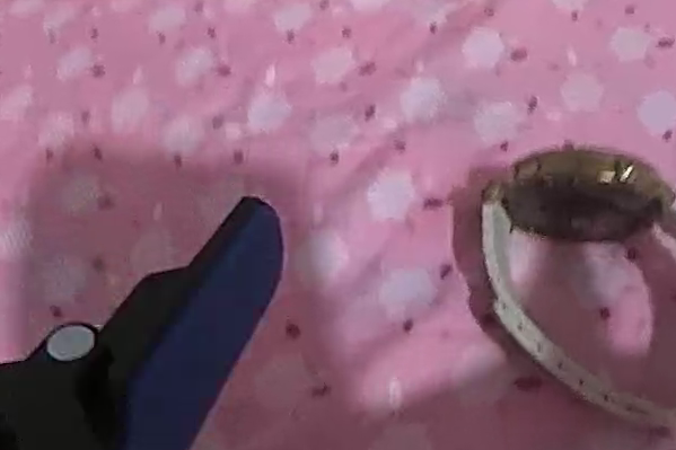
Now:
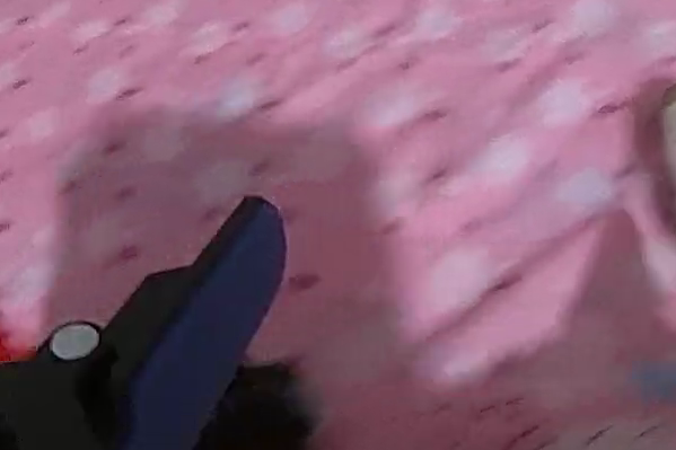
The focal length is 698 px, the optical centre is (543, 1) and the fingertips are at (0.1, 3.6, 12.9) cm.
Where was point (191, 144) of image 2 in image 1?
[37, 241]
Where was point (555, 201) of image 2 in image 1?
[375, 302]
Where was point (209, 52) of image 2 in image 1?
[56, 144]
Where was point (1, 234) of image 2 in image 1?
out of view
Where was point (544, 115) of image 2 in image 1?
[368, 210]
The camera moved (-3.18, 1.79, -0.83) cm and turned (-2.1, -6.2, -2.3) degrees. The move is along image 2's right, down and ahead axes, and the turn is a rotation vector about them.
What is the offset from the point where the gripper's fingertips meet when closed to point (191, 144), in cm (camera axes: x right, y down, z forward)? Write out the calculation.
In image 1: (37, 241)
Lens distortion: too large to triangulate
Estimated depth ≈ 18.9 cm
Right of the camera ≈ -10.7 cm
Down from the camera ≈ 4.3 cm
Offset = (right, down, depth) - fingertips = (-10.7, 4.3, 18.9) - (0.1, 3.6, 12.9) = (-10.8, 0.7, 6.0) cm
Would closing now pinch that exact spot? no
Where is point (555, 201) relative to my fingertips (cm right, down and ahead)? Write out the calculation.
In image 1: (375, 302)
Lens distortion: too large to triangulate
Estimated depth ≈ 18.3 cm
Right of the camera ≈ 0.3 cm
Down from the camera ≈ 5.4 cm
Offset = (right, down, depth) - fingertips = (0.3, 5.4, 18.3) - (0.1, 3.6, 12.9) = (0.2, 1.8, 5.4) cm
Would closing now pinch that exact spot? no
